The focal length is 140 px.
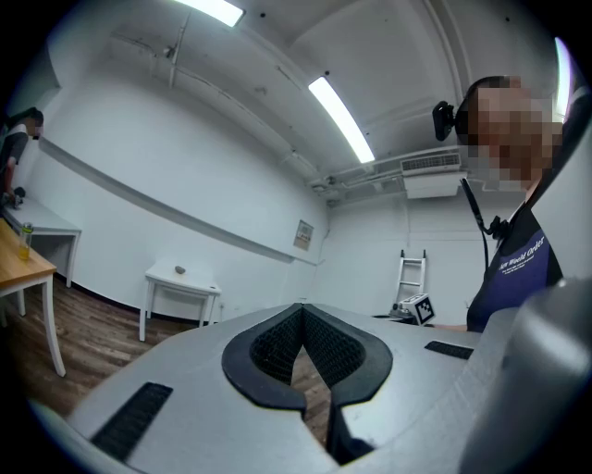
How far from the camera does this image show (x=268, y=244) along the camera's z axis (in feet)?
7.909

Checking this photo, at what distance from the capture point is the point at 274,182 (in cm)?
248.6

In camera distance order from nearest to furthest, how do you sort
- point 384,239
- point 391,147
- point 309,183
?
point 391,147 → point 384,239 → point 309,183

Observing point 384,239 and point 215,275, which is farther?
point 384,239

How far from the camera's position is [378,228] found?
2616 mm

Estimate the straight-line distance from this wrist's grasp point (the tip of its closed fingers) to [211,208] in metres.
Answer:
2.114

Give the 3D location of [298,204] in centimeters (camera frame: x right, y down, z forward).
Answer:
(-1.3, -68.1, 288.9)

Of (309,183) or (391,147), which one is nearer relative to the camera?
(391,147)

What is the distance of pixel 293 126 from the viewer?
6.631ft

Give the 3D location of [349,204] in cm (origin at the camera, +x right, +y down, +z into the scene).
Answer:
(124.8, -80.6, 331.8)

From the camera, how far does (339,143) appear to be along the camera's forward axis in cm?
212.3

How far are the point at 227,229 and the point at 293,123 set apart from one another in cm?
203.5

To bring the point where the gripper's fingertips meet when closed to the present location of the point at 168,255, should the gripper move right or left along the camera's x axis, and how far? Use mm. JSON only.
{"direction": "left", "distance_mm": 1792}

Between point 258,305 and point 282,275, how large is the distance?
747mm

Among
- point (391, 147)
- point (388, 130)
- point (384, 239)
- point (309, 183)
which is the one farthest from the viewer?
point (309, 183)

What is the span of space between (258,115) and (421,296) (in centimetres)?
260.3

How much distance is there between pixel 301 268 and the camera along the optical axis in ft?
9.883

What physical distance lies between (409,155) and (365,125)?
80.7cm

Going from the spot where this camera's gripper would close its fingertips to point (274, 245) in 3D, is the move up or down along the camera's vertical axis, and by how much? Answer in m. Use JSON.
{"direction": "down", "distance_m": 0.115}

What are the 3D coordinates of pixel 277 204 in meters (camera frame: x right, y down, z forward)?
(-0.406, -0.601, 2.534)

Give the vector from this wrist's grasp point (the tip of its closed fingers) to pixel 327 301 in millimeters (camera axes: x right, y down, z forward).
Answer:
(602, 1315, 2651)

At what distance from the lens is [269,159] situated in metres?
2.406

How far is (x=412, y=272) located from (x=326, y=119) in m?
2.812

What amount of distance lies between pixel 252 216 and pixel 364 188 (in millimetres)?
2622

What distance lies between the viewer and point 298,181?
9.486 ft

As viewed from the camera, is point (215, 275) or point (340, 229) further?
point (340, 229)

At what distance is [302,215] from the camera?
9.771 ft
